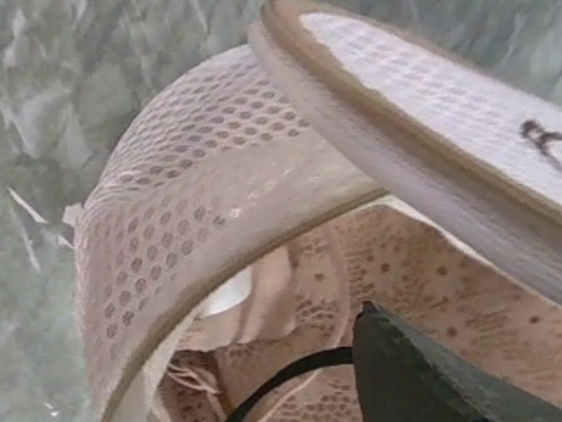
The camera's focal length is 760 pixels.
Q: Guess how far the point at (41, 121) is from the lens. Measure in metres.
A: The point at (41, 121) sits about 0.245 meters away.
Q: How far is the point at (41, 121) away from the point at (135, 70) in metres?
A: Somewhere around 0.036 meters.
Q: Looking at this photo, what's the depth of the point at (28, 307) in metres?
A: Looks like 0.259 meters.
Q: Report the depth value at the point at (135, 70). Measure in metres.
A: 0.250 meters, roughly.
Q: distance from the point at (431, 0) to the point at (28, 307) in metres?
A: Around 0.179 meters.
Q: How far into the scene is the point at (23, 368), counting from the camera in metres?
A: 0.264 meters from the camera.
